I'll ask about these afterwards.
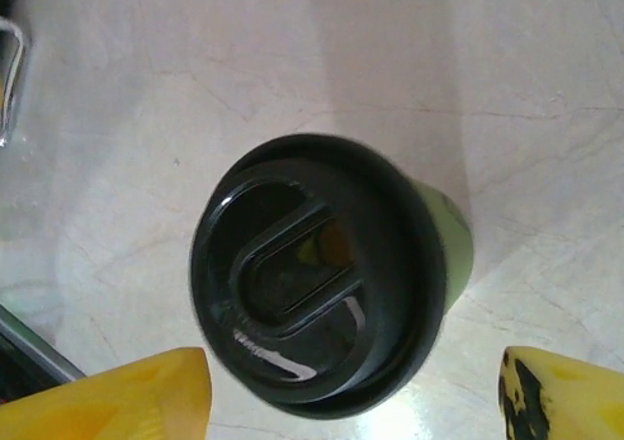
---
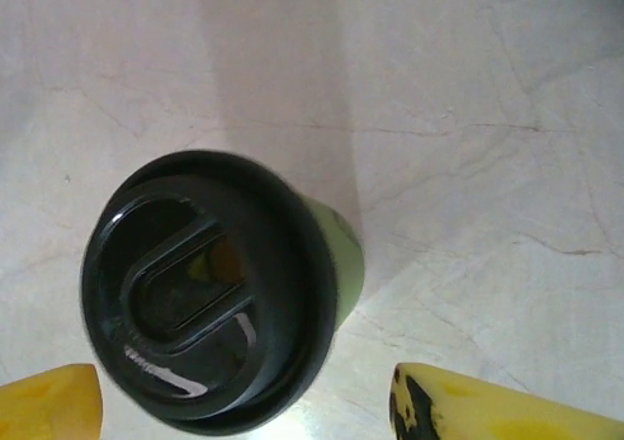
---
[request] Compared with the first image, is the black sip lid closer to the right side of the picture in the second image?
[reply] no
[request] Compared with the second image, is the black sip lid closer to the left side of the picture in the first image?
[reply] no
